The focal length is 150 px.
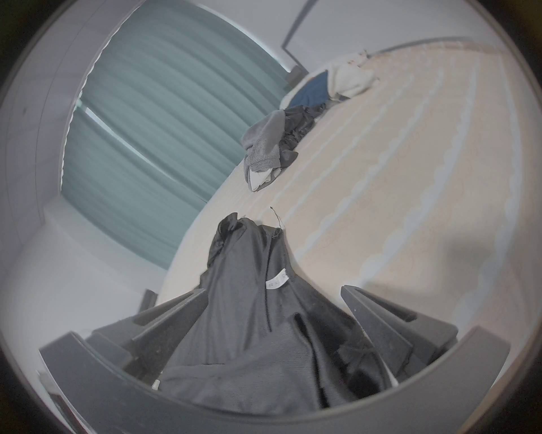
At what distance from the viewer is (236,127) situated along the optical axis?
1.344 meters

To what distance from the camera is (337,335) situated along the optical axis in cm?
9.0

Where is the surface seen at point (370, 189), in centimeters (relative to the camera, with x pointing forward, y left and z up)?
(14.8, -11.5, 3.2)

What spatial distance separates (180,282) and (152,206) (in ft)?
5.141

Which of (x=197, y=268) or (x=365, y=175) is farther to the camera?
(x=197, y=268)

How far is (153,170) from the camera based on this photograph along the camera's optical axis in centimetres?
135.8

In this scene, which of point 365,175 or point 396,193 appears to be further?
point 365,175

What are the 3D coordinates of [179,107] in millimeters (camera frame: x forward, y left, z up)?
(1098, 907, 1096)

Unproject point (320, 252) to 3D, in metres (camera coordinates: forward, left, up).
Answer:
(0.157, -0.056, -0.039)

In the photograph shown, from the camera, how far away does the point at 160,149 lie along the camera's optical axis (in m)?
1.264

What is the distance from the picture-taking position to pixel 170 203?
160.6cm

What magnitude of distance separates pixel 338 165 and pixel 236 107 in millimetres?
1512

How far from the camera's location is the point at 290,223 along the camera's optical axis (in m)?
0.227

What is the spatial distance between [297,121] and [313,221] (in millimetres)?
345

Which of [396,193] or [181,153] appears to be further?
[181,153]

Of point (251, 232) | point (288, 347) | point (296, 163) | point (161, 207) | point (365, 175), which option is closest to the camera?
point (288, 347)

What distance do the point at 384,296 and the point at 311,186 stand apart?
19.0 cm

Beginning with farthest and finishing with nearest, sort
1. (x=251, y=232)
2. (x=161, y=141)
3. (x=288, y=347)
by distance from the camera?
(x=161, y=141) → (x=251, y=232) → (x=288, y=347)

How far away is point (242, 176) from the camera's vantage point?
2.374 ft

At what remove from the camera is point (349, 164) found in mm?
197

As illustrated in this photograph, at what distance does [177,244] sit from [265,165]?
217.5 cm

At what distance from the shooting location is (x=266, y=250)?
215 mm

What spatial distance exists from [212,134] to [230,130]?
0.196 m
